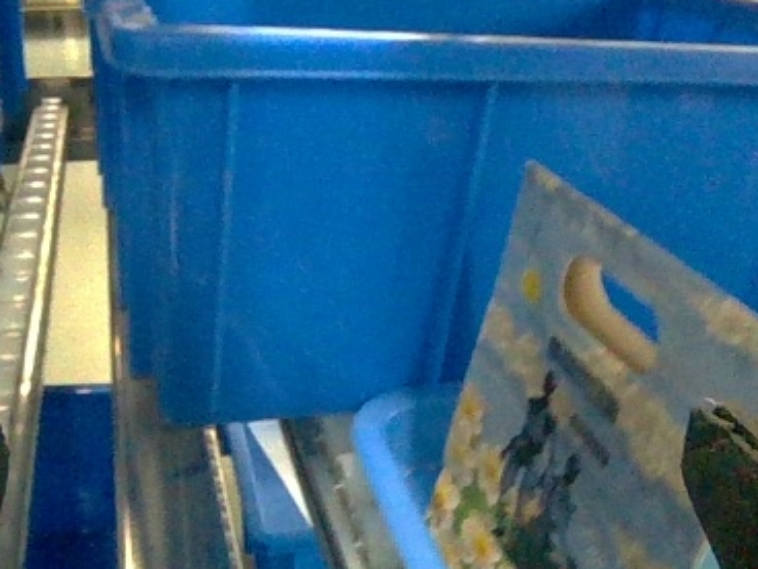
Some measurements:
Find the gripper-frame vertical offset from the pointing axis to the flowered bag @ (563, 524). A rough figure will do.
12 centimetres down

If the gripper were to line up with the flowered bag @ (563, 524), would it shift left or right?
right

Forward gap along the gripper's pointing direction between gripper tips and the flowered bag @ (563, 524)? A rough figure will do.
10 centimetres

